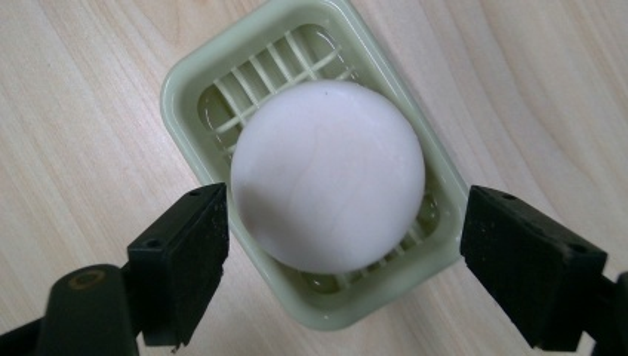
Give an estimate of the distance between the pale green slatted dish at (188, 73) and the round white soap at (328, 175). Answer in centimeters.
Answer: 7.0 cm.
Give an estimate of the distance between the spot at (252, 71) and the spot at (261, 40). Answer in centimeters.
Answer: 1.6 cm.
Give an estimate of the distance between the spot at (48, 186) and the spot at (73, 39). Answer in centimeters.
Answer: 7.3 cm.
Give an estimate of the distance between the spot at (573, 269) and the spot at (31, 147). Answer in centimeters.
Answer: 21.5 cm.
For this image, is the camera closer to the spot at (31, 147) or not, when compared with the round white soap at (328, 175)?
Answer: No.
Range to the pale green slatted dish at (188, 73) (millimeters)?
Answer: 125 mm.
